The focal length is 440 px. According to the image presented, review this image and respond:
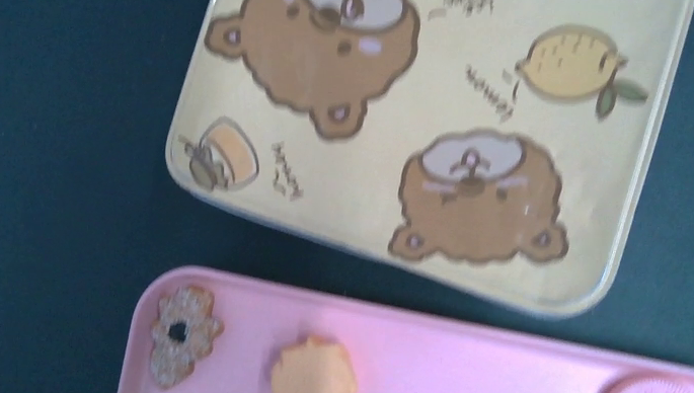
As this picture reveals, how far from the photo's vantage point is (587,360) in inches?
8.11

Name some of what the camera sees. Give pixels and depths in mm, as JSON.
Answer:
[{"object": "orange cookie", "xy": [313, 380], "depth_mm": 213}]

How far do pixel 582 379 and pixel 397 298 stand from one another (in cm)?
9.3

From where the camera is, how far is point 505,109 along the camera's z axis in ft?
0.543

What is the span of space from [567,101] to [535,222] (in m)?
0.046

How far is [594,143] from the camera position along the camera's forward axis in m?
0.157

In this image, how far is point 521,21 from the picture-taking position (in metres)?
0.168

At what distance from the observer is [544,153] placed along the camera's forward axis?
160mm

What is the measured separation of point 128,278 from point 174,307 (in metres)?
0.039

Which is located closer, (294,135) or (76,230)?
(294,135)

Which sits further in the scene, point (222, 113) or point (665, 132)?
point (665, 132)

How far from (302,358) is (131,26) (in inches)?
8.49

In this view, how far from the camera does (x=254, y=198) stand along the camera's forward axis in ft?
0.587

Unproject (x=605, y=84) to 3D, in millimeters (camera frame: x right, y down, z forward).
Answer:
(92, -40, 159)

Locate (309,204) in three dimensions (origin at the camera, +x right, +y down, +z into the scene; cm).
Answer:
(-1.5, 0.3, 17.4)

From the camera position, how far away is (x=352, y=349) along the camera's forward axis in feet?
0.727

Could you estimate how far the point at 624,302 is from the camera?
20.9cm

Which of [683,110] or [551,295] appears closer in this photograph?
[551,295]
